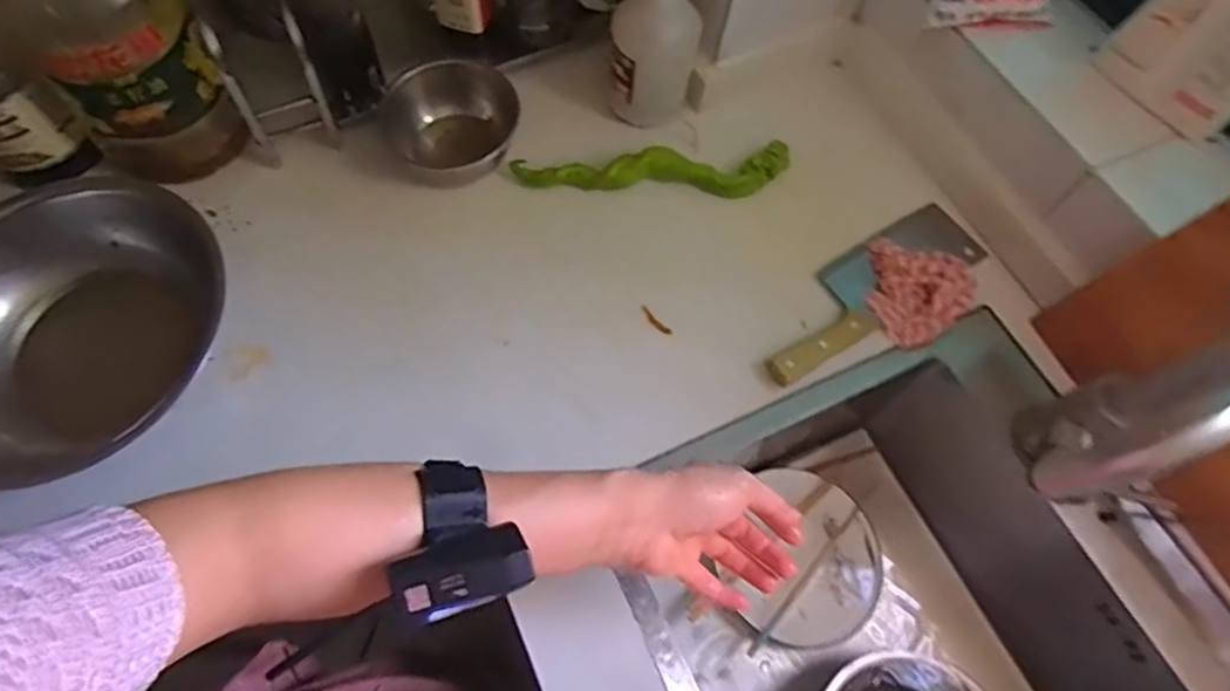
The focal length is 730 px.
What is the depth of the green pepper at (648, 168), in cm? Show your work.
Opposite edges: (513, 179), (789, 163)
True size ≈ 29.4 cm
Size in the image = sqrt((789 - 513)^2 + (179 - 163)^2) = 276 px
Depth = focal length * true size / size in the image = 730 * 29.4 / 276 = 77.8 cm
